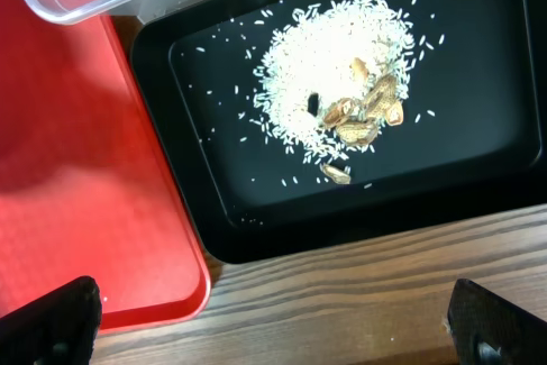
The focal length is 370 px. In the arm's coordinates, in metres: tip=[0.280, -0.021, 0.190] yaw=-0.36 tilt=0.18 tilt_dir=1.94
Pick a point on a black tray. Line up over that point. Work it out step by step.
Black tray: pixel (493, 157)
Spot straight below the gripper: (306, 135)
Gap right in the picture ≈ 0.138 m
Gap up in the picture ≈ -0.011 m
Picture right, in the arm's axes = (cos(yaw), sin(yaw)) = (cos(-0.36), sin(-0.36)) = (0.936, -0.352)
Picture up, in the arm's axes = (-sin(yaw), cos(yaw)) = (0.352, 0.936)
Move = gap right × picture right + gap up × picture up = 0.138 × (0.936, -0.352) + (-0.011) × (0.352, 0.936) = (0.125, -0.059) m
Goal = tip + move = (0.280, -0.021) + (0.125, -0.059) = (0.405, -0.080) m
Distance to move = √(0.125² + (-0.059)²) = 0.138 m
Lined up to begin with (within 0.02 m)? 0.138 ≥ 0.02, so no
